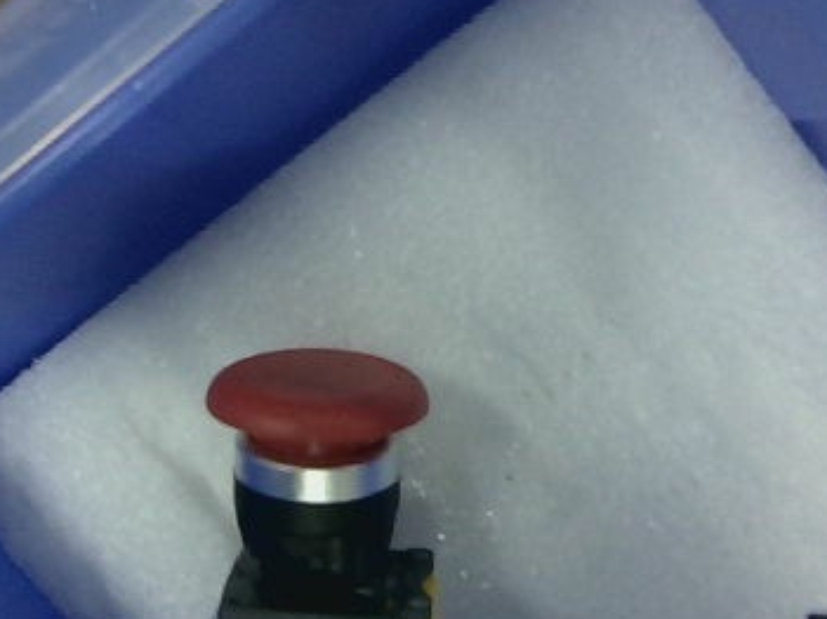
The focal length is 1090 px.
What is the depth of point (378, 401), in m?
0.18
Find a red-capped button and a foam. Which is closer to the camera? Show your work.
Red-capped button: pixel (319, 408), depth ≈ 17.5 cm
Foam: pixel (703, 431), depth ≈ 21.0 cm
Comparison: 17.5 < 21.0
Closer: red-capped button
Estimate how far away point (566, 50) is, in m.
0.20
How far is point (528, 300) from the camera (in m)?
0.21
